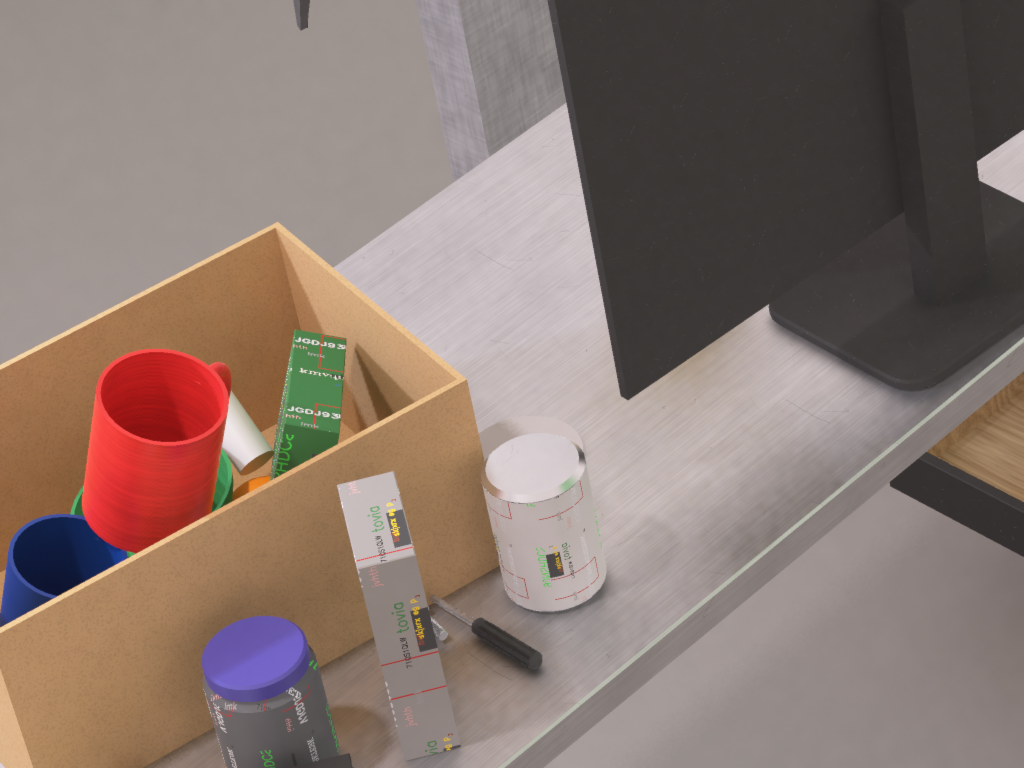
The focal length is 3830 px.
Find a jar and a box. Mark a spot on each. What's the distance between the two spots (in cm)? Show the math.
Jar: at (267, 695), depth ≈ 254.1 cm
Box: at (399, 615), depth ≈ 253.3 cm
Offset across the image ≈ 10.3 cm
Depth offset = 254.1 - 253.3 = 0.8 cm
Straight-line distance = √(offset across the image² + depth offset²) = √(10.3² + 0.8²) = 10.3 cm
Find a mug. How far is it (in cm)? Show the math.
Pixel: (154, 446)
Opposite edges: (138, 552), (169, 350)
Apparent size = √((169 - 138)² + (552 - 350)²) = 204 px
Physical size ≈ 14.1 cm
Depth = focal length × physical size / apparent size = 3830 × 14.1 / 204 = 264.7 cm
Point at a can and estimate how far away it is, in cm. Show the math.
Pixel: (544, 522)
Opposite edges: (526, 435), (561, 610)
Apparent size = √((561 - 526)² + (610 - 435)²) = 178 px
Physical size ≈ 12.6 cm
Depth = focal length × physical size / apparent size = 3830 × 12.6 / 178 = 271.1 cm
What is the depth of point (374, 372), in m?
2.79
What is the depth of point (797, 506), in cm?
275.3
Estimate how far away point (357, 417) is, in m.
2.87
